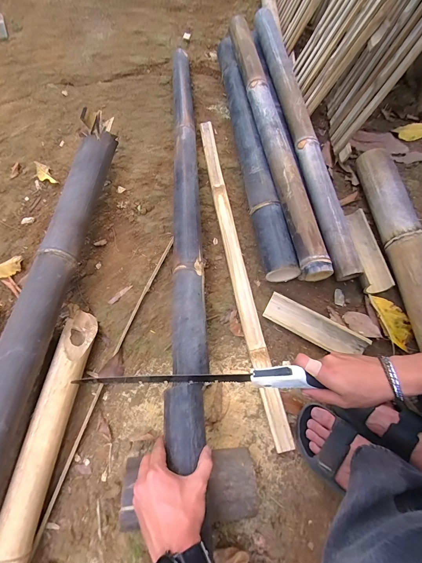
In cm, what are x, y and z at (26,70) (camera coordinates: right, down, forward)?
(-67.0, -76.4, 100.3)

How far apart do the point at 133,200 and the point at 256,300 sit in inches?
16.51

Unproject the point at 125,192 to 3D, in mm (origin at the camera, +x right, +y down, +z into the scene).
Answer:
(-233, -242, 754)

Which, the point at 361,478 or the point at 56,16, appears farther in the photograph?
the point at 56,16

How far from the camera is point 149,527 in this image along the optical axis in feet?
1.076

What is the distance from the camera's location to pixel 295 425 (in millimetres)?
553

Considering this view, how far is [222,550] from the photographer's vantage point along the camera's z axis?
467 mm

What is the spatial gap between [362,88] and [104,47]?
95.7 cm

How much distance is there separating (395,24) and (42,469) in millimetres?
1095

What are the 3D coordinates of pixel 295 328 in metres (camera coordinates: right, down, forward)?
(0.194, 0.106, 0.632)

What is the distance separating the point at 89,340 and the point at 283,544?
51.0cm

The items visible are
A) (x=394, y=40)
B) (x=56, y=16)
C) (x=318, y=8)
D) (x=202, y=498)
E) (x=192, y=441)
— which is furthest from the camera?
(x=56, y=16)

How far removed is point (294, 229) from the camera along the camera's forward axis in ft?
2.006

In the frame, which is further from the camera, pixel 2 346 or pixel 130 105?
pixel 130 105

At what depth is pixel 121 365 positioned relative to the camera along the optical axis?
58.4 cm

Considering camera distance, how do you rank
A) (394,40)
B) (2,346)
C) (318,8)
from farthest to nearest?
(318,8)
(394,40)
(2,346)

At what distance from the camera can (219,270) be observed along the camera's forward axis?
0.685 meters

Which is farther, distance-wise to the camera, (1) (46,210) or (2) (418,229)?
(1) (46,210)

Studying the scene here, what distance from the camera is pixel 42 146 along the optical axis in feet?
2.782

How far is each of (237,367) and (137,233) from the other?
40.8cm

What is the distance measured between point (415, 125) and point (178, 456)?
1105mm

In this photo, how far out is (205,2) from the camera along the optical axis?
1.199m

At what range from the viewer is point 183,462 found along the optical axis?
385mm
